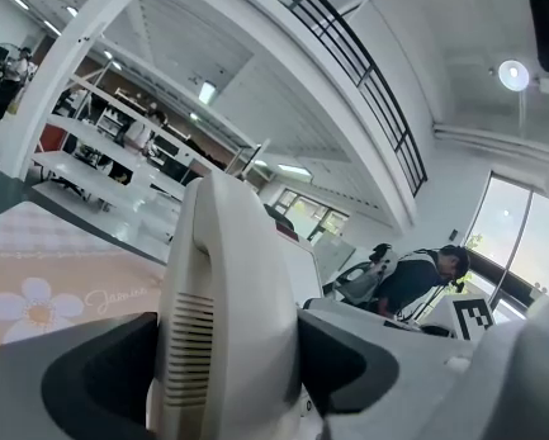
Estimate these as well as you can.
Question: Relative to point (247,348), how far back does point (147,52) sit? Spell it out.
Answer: Two hundred forty-six centimetres

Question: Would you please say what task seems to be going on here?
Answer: A gripper seems to be picking up or holding a pale plastic object at a work table.

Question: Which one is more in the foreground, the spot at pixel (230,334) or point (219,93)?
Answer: The spot at pixel (230,334)

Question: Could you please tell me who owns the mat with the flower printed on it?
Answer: I'm sorry, but the photo alone can't tell me who owns it.

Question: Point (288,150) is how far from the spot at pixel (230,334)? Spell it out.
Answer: Four hundred thirty-four centimetres

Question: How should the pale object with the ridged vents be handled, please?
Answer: Please grip it gently but firmly around its body, and avoid squeezing hard on the ridged part.

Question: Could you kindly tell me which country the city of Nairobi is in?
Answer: Nairobi is in Kenya.

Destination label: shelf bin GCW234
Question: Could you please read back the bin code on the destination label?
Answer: It's GCW234.

